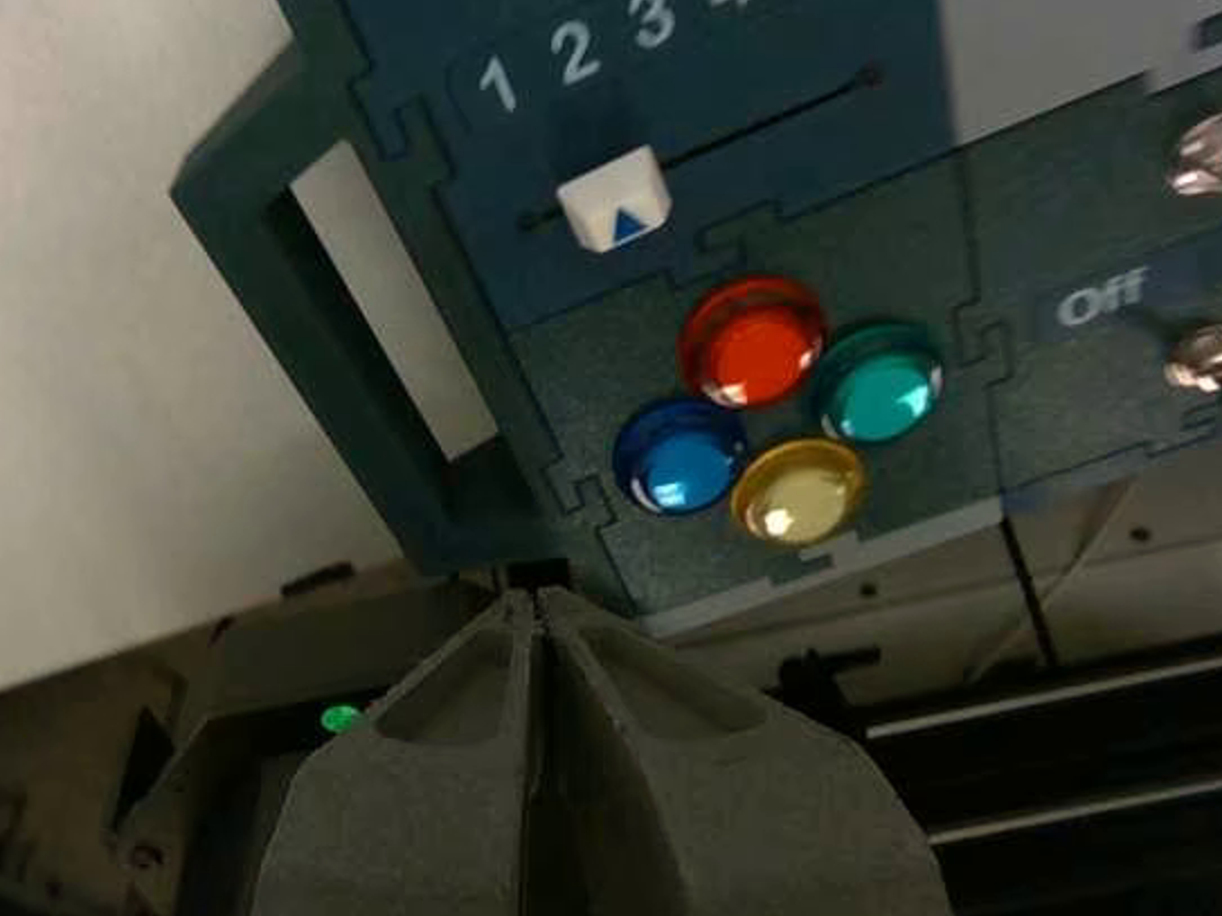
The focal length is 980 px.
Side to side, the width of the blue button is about 3 cm.
